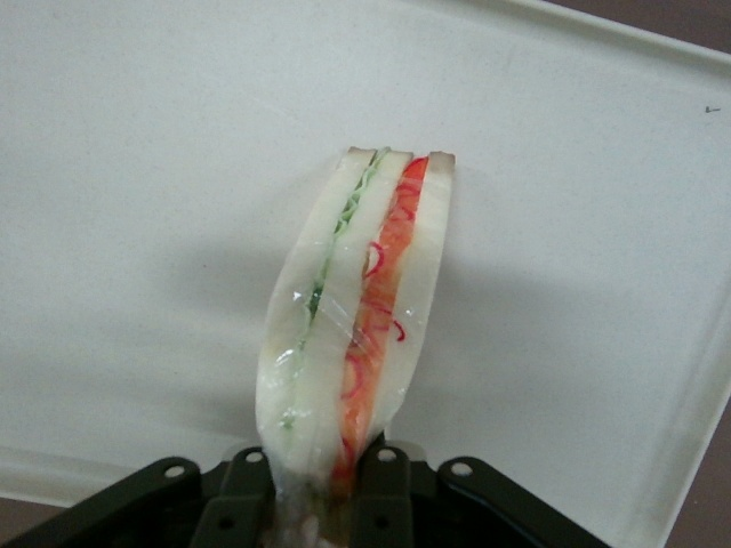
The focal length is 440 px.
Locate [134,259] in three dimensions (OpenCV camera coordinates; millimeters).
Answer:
(-104, -9, 196)

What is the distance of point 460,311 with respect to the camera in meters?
0.205

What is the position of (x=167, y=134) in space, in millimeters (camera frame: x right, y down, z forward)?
(-85, -61, 186)

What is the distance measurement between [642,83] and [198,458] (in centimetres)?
26.5

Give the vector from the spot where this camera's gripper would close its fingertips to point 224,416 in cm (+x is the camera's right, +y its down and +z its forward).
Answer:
(-5.8, 1.3, 5.0)

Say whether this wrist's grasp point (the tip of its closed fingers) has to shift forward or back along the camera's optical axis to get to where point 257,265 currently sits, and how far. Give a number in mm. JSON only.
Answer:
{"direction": "forward", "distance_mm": 35}

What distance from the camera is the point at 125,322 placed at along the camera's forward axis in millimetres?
202

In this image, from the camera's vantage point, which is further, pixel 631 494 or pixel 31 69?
pixel 631 494

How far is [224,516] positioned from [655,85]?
222 mm

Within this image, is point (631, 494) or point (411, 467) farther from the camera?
point (631, 494)

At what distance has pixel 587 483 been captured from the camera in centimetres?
22.8

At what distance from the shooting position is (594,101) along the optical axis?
0.188 metres

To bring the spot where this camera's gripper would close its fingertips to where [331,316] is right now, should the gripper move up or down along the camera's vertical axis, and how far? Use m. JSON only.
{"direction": "up", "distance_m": 0.042}

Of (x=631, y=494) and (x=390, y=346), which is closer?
(x=390, y=346)

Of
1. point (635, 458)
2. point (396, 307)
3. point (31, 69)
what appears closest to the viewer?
point (396, 307)

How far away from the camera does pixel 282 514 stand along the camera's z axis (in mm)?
107

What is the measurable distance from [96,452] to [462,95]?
0.239 m

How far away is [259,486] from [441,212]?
0.104 m

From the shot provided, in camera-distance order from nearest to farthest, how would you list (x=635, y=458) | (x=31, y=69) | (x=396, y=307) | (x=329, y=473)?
(x=329, y=473) < (x=396, y=307) < (x=31, y=69) < (x=635, y=458)

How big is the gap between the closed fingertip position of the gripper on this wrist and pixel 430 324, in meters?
0.067

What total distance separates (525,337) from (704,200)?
0.327ft

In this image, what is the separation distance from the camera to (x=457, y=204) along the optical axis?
19.5cm

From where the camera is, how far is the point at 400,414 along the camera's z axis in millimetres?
216

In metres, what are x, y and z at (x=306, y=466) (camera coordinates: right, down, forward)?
(-0.015, 0.045, 0.107)

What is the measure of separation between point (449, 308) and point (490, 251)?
32mm

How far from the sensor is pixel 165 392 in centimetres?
21.0

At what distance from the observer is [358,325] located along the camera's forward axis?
123mm
